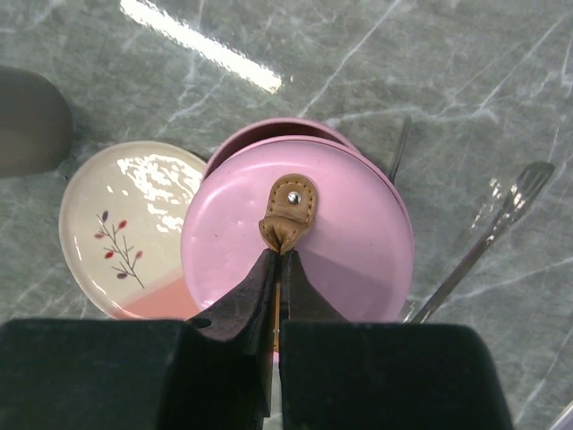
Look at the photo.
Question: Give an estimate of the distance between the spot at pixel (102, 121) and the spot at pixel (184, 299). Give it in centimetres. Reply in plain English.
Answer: 20.3 centimeters

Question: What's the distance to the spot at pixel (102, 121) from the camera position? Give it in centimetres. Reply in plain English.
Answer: The depth is 35.3 centimeters.

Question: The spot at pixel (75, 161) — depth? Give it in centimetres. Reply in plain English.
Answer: Somewhere near 36.6 centimeters.

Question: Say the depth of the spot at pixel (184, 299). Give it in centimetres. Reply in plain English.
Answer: 38.1 centimeters or so.

